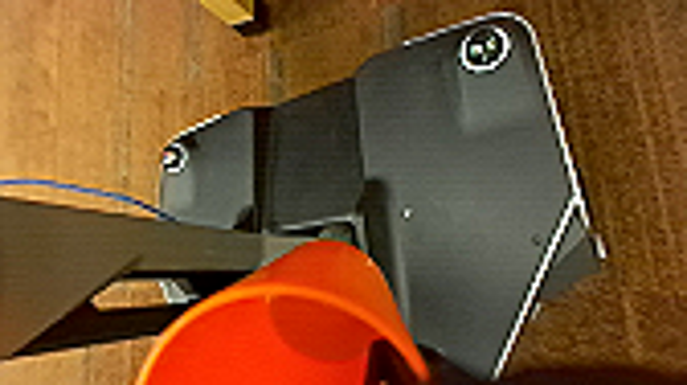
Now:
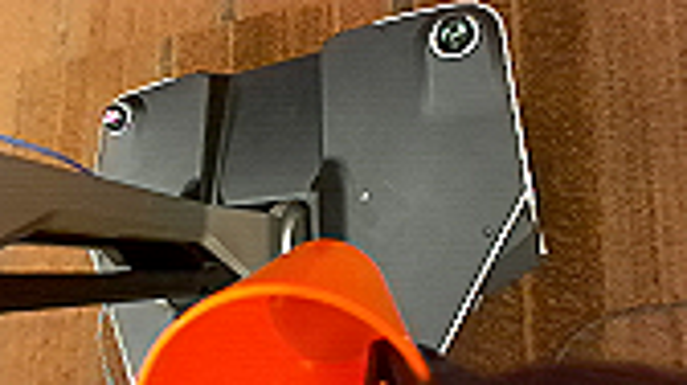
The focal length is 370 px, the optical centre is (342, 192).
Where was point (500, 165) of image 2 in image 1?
[545, 173]
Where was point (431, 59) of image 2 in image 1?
[463, 74]
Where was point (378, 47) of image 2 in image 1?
[409, 67]
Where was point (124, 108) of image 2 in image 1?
[179, 148]
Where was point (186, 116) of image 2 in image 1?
[234, 150]
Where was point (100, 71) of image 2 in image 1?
[154, 113]
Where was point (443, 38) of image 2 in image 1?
[473, 53]
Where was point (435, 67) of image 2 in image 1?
[467, 82]
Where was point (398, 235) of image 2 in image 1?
[445, 249]
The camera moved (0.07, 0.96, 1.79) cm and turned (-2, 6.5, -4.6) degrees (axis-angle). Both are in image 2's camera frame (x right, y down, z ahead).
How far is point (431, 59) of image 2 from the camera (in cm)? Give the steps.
In image 1: (463, 74)
Lens distortion: small
With the camera's turn undone = (463, 74) rotated by (2, -6.5, 4.6) degrees = (428, 72)
Shift in y = 72 − 59 = 13 px
Pixels from centre = 72 − 192 = -120 px
Depth = (focal length × move down − pixels from centre × move ahead) / shift = (370 × 0.96 − (-120) × 1.79) / 13 = (355.2 − (-214.8)) / 13 = 570 / 13 = 43.8 cm
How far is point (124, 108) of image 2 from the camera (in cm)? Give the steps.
In image 1: (179, 148)
Lens distortion: small
With the camera's turn undone = (179, 148) rotated by (2, -6.5, 4.6) degrees = (130, 116)
Shift in y = 116 − 108 = 8 px, too small to triangulate
Depth ≈ 61.4 cm
